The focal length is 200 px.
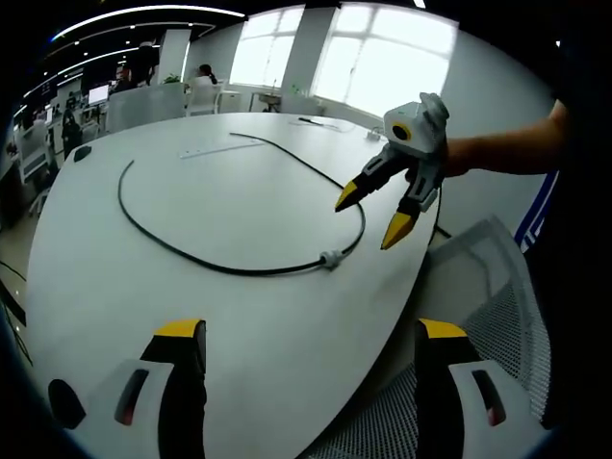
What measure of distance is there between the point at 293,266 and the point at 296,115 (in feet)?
4.703

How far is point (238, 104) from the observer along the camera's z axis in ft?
10.259

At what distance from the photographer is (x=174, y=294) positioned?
0.608 feet

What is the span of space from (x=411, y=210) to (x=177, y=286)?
0.295 meters

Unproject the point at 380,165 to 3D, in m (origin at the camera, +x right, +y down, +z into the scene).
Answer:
(0.106, -0.092, 0.267)

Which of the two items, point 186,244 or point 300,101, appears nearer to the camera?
point 186,244

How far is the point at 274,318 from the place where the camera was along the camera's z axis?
0.665 ft

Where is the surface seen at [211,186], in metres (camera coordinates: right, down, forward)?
(-0.188, -0.086, 0.366)

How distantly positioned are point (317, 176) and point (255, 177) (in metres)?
0.163

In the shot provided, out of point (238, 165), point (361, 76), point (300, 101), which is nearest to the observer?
point (238, 165)

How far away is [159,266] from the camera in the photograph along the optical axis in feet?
0.671

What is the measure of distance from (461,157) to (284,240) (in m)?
0.295

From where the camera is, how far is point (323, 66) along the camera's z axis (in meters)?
2.436

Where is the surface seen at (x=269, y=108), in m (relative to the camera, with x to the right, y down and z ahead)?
(-0.600, -1.996, 2.892)

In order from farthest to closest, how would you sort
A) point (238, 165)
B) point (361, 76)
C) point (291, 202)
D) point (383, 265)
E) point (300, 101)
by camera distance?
1. point (361, 76)
2. point (300, 101)
3. point (238, 165)
4. point (291, 202)
5. point (383, 265)

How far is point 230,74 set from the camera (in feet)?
11.964

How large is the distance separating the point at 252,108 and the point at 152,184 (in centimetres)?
359.3

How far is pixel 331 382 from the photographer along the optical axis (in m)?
0.157

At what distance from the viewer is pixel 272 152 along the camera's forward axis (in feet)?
1.932

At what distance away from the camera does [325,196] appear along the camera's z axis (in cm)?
44.0

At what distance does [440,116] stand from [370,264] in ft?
0.771

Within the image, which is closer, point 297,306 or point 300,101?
point 297,306

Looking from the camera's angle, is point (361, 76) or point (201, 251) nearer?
point (201, 251)
